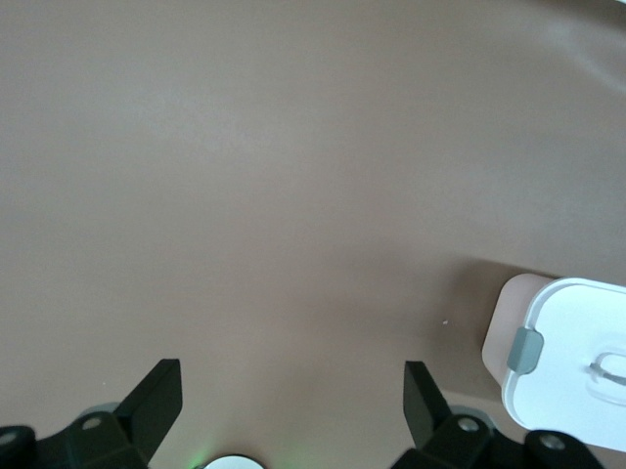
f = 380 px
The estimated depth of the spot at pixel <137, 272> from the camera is 67.0 centimetres.
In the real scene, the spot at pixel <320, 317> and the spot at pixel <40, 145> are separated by 56.5 centimetres, point to point.
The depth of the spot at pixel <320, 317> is 68.7 centimetres.
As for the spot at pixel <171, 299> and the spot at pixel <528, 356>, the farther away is the spot at pixel <171, 299>.
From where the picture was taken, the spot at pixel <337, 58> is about 62.6 centimetres away.
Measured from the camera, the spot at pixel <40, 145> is 63.8 centimetres away.
